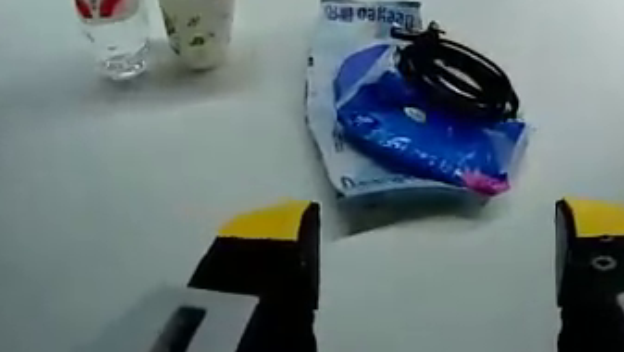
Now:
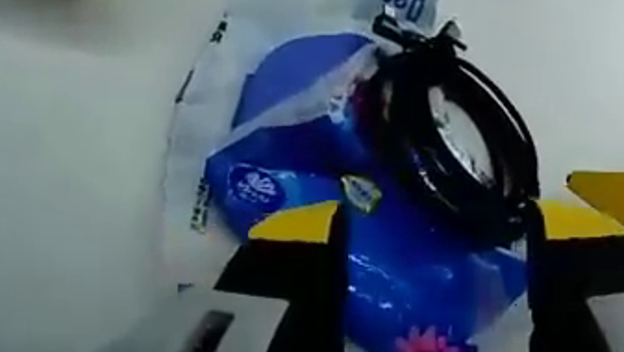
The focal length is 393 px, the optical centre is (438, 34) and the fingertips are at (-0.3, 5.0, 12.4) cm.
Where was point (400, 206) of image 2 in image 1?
[437, 114]
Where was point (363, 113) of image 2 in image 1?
[402, 75]
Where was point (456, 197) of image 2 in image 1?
[467, 102]
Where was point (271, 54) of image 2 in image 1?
[343, 64]
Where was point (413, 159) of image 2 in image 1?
[437, 89]
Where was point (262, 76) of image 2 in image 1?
[343, 76]
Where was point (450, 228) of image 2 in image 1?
[468, 119]
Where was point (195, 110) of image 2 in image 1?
[316, 98]
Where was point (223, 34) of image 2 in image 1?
[313, 62]
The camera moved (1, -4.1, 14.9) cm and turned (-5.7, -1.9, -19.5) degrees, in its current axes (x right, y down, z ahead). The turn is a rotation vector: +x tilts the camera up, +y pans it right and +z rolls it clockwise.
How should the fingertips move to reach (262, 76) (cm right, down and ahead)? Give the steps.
Same point in image 1: (343, 76)
Lens distortion: too large to triangulate
Depth by eye ≈ 16.1 cm
Right of the camera ≈ -7.8 cm
Down from the camera ≈ 1.9 cm
From the fingertips = (right, down, depth) - fingertips = (-7.8, 1.9, 16.1) - (-0.3, 5.0, 12.4) = (-7.5, -3.1, 3.7) cm
Between the fingers? no
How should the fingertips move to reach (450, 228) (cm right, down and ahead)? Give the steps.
Same point in image 1: (468, 119)
Lens distortion: too large to triangulate
Depth by eye ≈ 15.2 cm
Right of the camera ≈ 0.5 cm
Down from the camera ≈ 8.2 cm
From the fingertips = (right, down, depth) - fingertips = (0.5, 8.2, 15.2) - (-0.3, 5.0, 12.4) = (0.8, 3.2, 2.8) cm
Between the fingers? no
